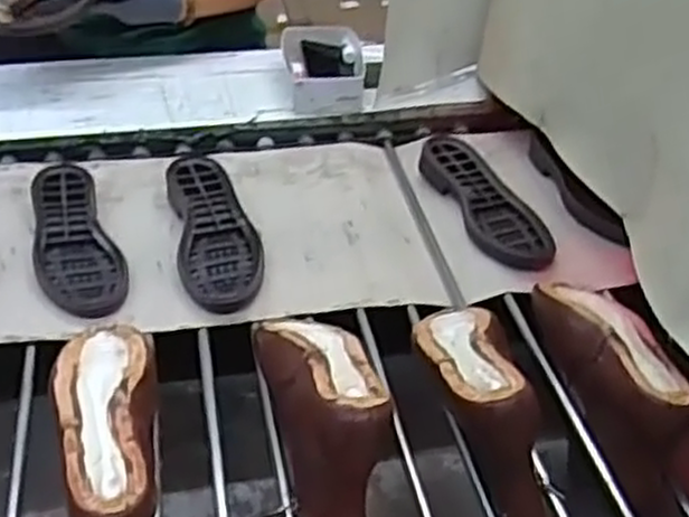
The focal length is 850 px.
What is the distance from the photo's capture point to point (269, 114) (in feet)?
3.992

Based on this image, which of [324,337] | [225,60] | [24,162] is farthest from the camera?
[225,60]

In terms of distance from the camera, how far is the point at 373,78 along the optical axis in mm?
1227

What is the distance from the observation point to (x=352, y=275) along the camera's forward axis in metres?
0.956

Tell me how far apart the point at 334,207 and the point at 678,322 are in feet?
1.508

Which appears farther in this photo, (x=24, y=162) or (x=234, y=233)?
(x=24, y=162)

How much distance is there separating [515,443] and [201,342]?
0.356m

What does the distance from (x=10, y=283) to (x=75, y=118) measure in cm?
35.4

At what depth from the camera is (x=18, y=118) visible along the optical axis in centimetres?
119.7

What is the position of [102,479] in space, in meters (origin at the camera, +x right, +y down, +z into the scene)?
(-0.183, 0.167, 0.642)

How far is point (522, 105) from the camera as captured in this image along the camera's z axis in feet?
3.714

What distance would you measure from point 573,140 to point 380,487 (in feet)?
1.556

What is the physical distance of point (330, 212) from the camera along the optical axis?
1.069 m

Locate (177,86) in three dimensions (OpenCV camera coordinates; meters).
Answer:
(-0.251, -0.258, 1.277)

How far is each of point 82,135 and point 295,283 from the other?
431 mm

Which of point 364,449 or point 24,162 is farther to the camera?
point 24,162

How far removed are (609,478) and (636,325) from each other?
166mm

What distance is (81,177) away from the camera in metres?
1.073

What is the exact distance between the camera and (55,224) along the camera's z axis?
1002mm

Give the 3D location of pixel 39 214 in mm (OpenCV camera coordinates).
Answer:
(-363, -53, 1015)

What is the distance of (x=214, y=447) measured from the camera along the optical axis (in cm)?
77.5

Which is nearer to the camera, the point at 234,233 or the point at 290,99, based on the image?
the point at 234,233

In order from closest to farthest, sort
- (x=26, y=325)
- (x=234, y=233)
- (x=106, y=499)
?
(x=106, y=499), (x=26, y=325), (x=234, y=233)
